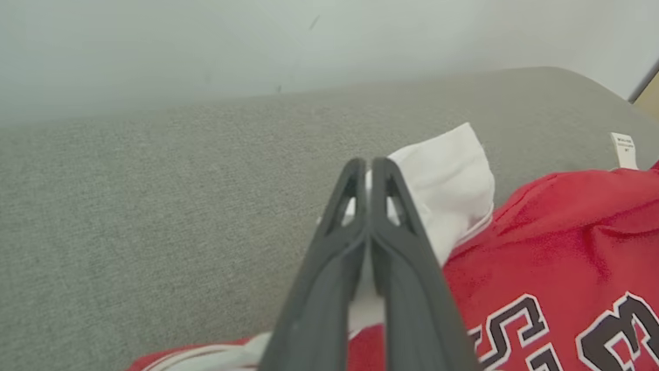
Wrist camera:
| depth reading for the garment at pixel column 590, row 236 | 0.282m. |
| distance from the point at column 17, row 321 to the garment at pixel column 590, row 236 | 0.314m. |
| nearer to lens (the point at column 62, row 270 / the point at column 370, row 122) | The point at column 62, row 270. |
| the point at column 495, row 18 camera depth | 0.656m. |
